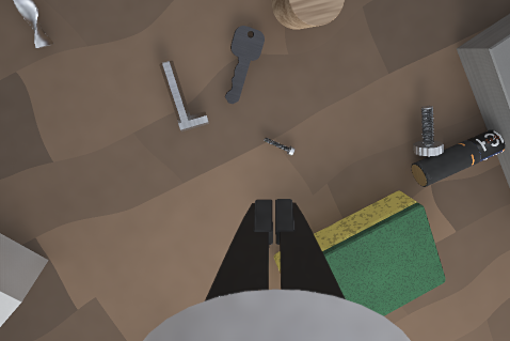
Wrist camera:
In the gripper's frame, what is the left/right and up/down move toward the spot at pixel 327,76 in millimeters? A rough figure will do.
35 mm to the right; 25 mm up
Which vertical adjustment, up or down in the camera picture, aims the jaws straight at the key at 244,56?
up
Could you estimate how far the battery is from the fingertips of the gripper in millimeters? A rough figure will do.
164 mm
Which is more near to the fingers, the sponge at 382,253 or the bolt at 280,145?
the bolt
How far into the scene is the hex key at 180,99, counting from the camera in millimeters? A rough figure will do.
214 mm
How far am I from the bolt at 427,136, measured at the fingertips in millimeters? A rough figure will do.
145 mm
Gripper needs to face the hex key at 180,99. What's the shift across and up/down in millimeters? A rough figure will do.
54 mm to the left; 20 mm up
How far are the gripper fingertips from the spot at pixel 412,18 in millimeters? A rough figure will do.
166 mm
